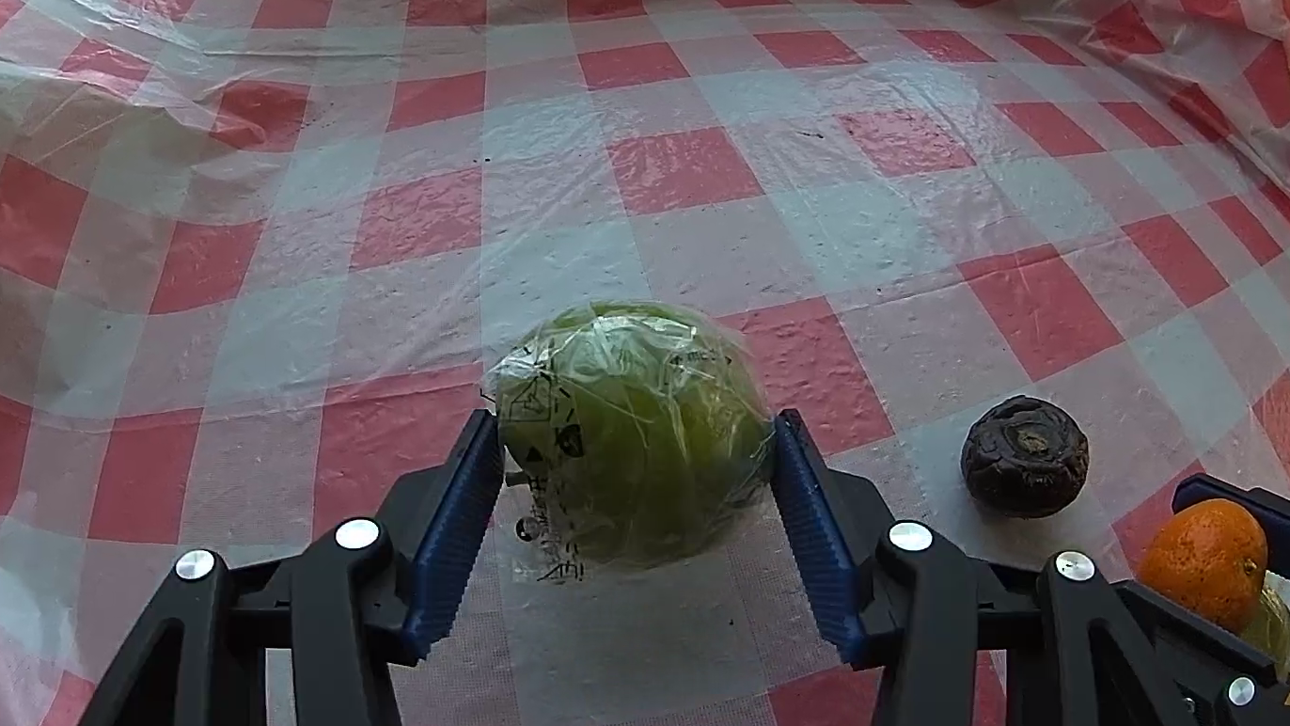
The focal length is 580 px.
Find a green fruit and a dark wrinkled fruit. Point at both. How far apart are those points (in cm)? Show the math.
Green fruit: at (632, 409), depth ≈ 9.8 cm
Dark wrinkled fruit: at (1023, 460), depth ≈ 11.3 cm
Offset in the image plane ≈ 9.7 cm
Depth offset = 11.3 − 9.8 = 1.5 cm
Distance = √(offset in the image plane² + depth offset²) = √(9.7² + 1.5²) = 9.8 cm
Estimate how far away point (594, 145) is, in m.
0.260
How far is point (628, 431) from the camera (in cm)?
9.7
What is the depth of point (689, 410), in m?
0.100
